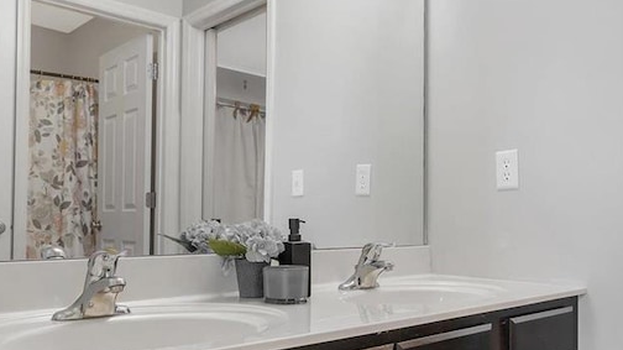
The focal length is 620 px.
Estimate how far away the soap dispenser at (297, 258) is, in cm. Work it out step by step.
Edges: (290, 218), (309, 296)
Real size: about 20.9 cm
Size in pixels = sqrt((309 - 290)^2 + (296 - 218)^2) = 80 px
Distance from the camera = focal length * real size / size in pixels = 620 * 20.9 / 80 = 162.0 cm
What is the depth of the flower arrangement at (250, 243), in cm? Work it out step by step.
Edges: (208, 237), (284, 245)
Real size: about 18.9 cm
Size in pixels = sqrt((284 - 208)^2 + (245 - 237)^2) = 76 px
Distance from the camera = focal length * real size / size in pixels = 620 * 18.9 / 76 = 154.2 cm
